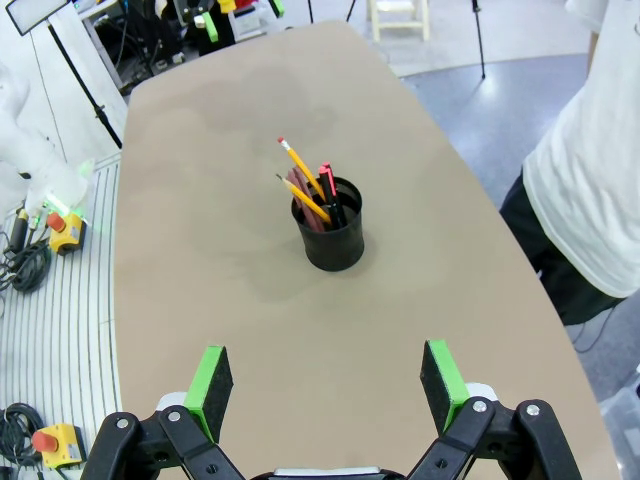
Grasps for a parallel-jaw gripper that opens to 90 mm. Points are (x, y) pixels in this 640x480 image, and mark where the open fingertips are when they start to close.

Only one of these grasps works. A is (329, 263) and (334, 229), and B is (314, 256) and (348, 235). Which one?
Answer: A

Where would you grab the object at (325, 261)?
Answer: [[295, 239], [366, 221]]

